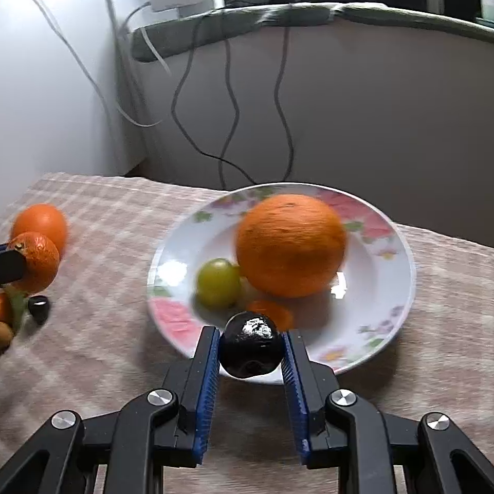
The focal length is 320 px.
(1) From the camera's view, does putting your hand on the left side of the dark plum and pushing move the dark plum toward the grape at (218, 282)?
Solution: yes
(2) To separate the grape at (218, 282) from the dark plum by inserting the gripper between them, on which side of the grape at (218, 282) does it enter in the image, right or left?
Solution: left
